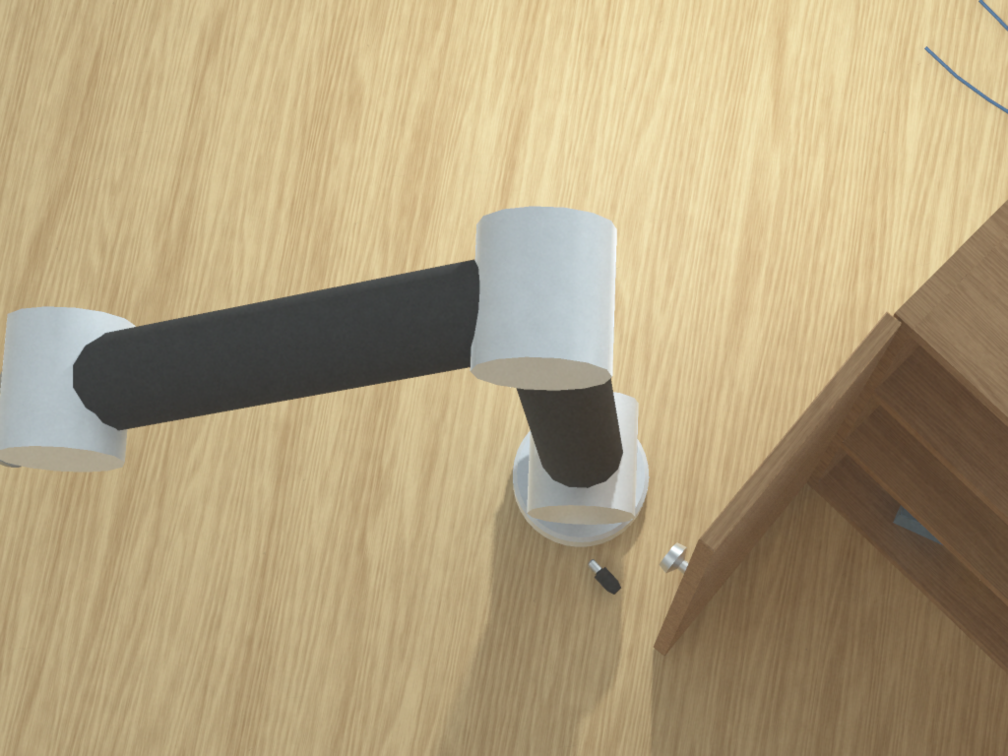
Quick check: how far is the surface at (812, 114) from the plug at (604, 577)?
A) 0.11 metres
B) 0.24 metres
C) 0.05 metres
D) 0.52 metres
D
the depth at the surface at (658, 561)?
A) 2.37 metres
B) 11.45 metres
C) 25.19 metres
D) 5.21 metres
A
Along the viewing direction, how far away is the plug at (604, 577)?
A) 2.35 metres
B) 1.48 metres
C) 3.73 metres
A
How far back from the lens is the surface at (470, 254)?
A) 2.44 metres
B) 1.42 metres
A
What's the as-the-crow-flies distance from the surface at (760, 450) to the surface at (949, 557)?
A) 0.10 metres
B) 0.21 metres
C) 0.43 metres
B
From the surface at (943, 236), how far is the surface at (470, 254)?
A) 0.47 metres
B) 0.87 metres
A
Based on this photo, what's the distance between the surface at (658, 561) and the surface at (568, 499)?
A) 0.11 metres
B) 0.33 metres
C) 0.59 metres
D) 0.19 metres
D
